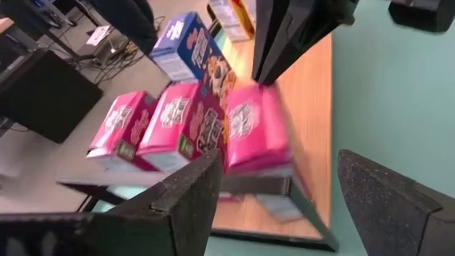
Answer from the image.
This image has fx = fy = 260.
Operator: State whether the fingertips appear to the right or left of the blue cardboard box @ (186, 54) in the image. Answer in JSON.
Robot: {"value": "right"}
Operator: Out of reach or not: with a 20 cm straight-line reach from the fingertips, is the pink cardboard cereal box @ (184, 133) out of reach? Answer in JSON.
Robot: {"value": false}
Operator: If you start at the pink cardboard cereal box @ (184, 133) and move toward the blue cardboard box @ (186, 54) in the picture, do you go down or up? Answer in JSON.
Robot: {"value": "up"}
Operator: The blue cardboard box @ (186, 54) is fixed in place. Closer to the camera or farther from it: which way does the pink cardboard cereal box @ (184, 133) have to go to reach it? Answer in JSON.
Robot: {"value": "farther"}
